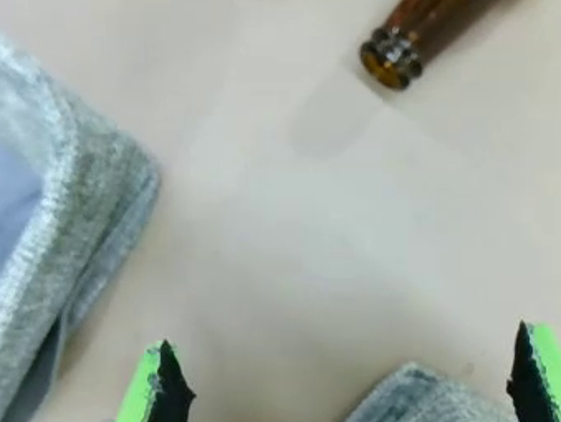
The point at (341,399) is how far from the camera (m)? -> around 0.245 meters
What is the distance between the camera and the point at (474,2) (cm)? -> around 23.8 centimeters
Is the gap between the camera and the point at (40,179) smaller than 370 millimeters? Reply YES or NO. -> YES
